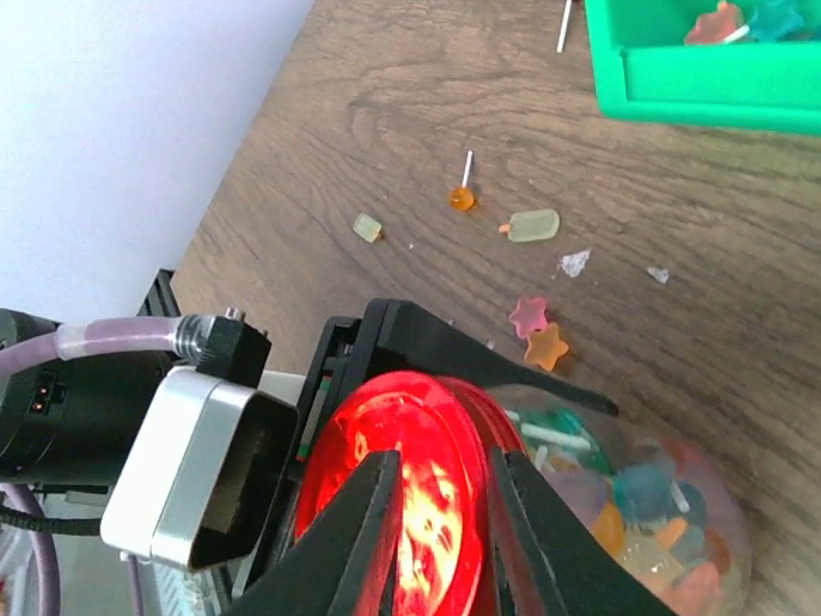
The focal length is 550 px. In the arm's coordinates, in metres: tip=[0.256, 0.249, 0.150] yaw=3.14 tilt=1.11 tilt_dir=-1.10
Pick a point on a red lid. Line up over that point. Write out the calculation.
Red lid: pixel (404, 411)
Going straight down, the gripper lands at: (594, 505)
Gap right in the picture ≈ -0.016 m
Gap up in the picture ≈ 0.016 m
Picture right, in the arm's axes = (cos(yaw), sin(yaw)) = (cos(3.14), sin(3.14)) = (-1.000, 0.002)
Picture up, in the arm's axes = (-sin(yaw), cos(yaw)) = (-0.002, -1.000)
Move = gap right × picture right + gap up × picture up = -0.016 × (-1.000, 0.002) + 0.016 × (-0.002, -1.000) = (0.016, -0.016) m
Target = tip + move = (0.256, 0.249) + (0.016, -0.016) = (0.272, 0.233) m
Distance to move = √(0.016² + (-0.016)²) = 0.023 m
Lined up before moving (within 0.02 m)? 0.023 ≥ 0.02, so no
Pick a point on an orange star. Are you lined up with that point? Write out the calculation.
Orange star: pixel (544, 343)
Going straight down, the gripper lands at: (594, 505)
Gap right in the picture ≈ -0.058 m
Gap up in the picture ≈ 0.079 m
Picture right, in the arm's axes = (cos(yaw), sin(yaw)) = (cos(3.14), sin(3.14)) = (-1.000, 0.002)
Picture up, in the arm's axes = (-sin(yaw), cos(yaw)) = (-0.002, -1.000)
Move = gap right × picture right + gap up × picture up = -0.058 × (-1.000, 0.002) + 0.079 × (-0.002, -1.000) = (0.058, -0.079) m
Target = tip + move = (0.256, 0.249) + (0.058, -0.079) = (0.314, 0.170) m
Distance to move = √(0.058² + (-0.079)²) = 0.098 m
Lined up (within 0.02 m)? 0.098 ≥ 0.02, so no
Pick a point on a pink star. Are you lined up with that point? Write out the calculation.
Pink star: pixel (529, 315)
Going straight down, the gripper lands at: (594, 505)
Gap right in the picture ≈ -0.065 m
Gap up in the picture ≈ 0.095 m
Picture right, in the arm's axes = (cos(yaw), sin(yaw)) = (cos(3.14), sin(3.14)) = (-1.000, 0.002)
Picture up, in the arm's axes = (-sin(yaw), cos(yaw)) = (-0.002, -1.000)
Move = gap right × picture right + gap up × picture up = -0.065 × (-1.000, 0.002) + 0.095 × (-0.002, -1.000) = (0.065, -0.095) m
Target = tip + move = (0.256, 0.249) + (0.065, -0.095) = (0.321, 0.154) m
Distance to move = √(0.065² + (-0.095)²) = 0.115 m
Lined up (within 0.02 m)? 0.115 ≥ 0.02, so no
